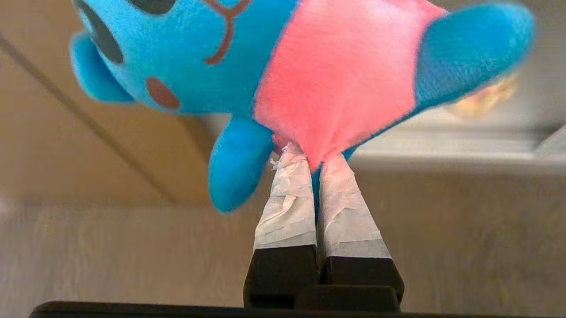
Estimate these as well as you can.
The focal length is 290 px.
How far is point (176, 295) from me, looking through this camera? Roughly 0.668 meters from the viewpoint.
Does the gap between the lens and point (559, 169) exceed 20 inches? Yes.
